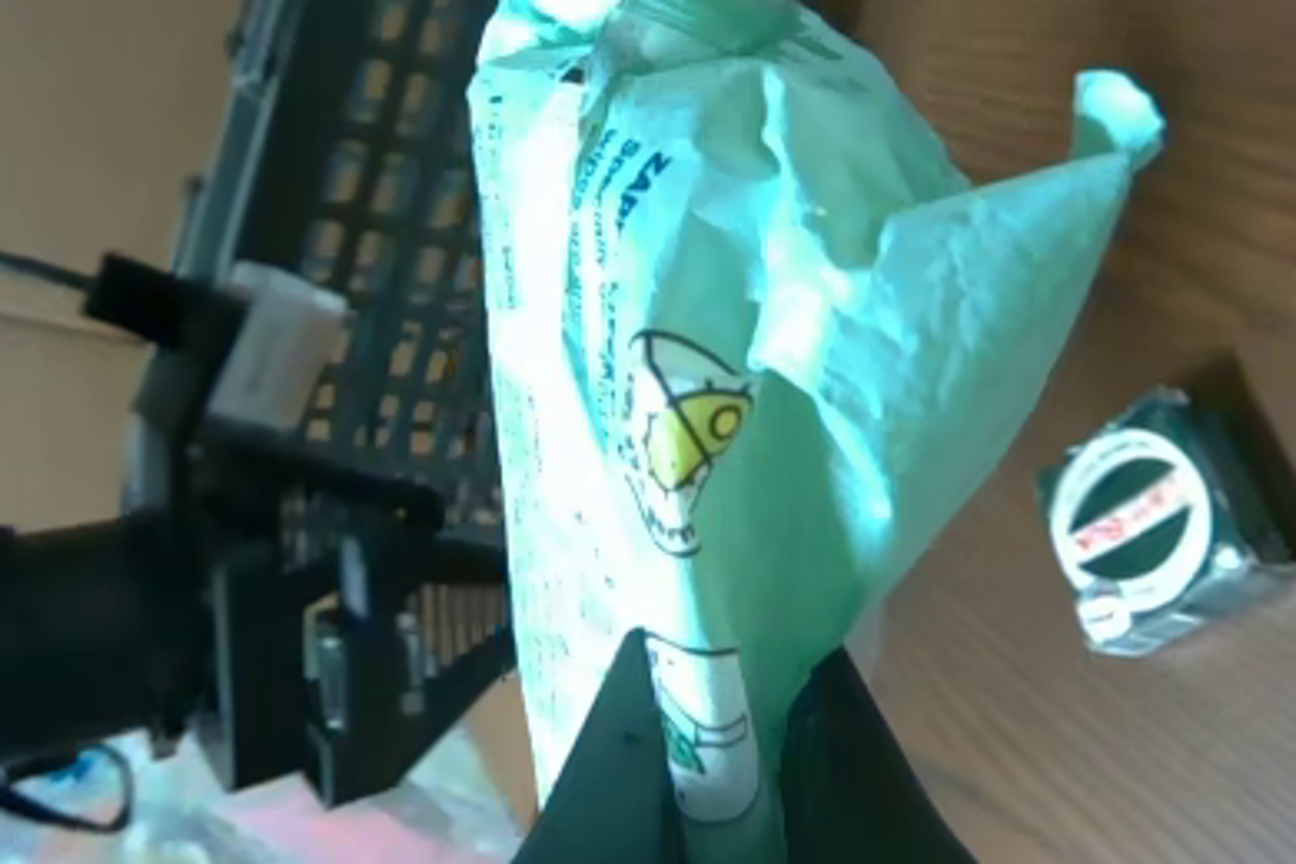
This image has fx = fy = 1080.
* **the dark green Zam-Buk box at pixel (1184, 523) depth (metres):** 0.316
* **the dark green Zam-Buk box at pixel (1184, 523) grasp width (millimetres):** 73
